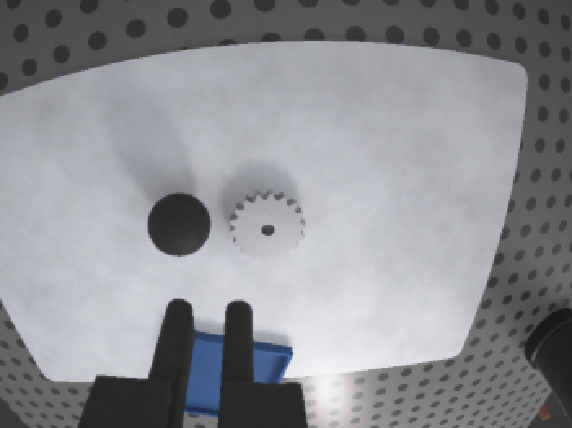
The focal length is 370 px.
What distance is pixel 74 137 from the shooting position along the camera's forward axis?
0.22m

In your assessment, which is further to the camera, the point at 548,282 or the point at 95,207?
the point at 548,282

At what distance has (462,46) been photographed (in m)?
0.22

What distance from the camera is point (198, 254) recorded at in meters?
0.27

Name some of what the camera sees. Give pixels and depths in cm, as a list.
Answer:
- gear (261, 215): 25.2 cm
- ball (178, 225): 21.5 cm

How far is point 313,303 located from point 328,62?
7.51 inches

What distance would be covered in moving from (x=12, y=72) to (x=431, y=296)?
388 mm

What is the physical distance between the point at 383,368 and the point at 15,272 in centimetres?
37.6

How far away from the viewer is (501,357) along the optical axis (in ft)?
1.22

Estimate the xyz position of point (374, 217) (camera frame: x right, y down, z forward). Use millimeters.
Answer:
(67, 1, 273)

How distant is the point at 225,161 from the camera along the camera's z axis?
0.800 ft

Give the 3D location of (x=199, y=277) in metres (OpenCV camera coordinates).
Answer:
(-0.068, 0.050, 0.280)

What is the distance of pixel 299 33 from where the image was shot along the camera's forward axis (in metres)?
0.21

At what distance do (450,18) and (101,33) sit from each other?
9.07 inches

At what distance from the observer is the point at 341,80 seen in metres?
0.23

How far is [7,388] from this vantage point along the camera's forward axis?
1.061 feet
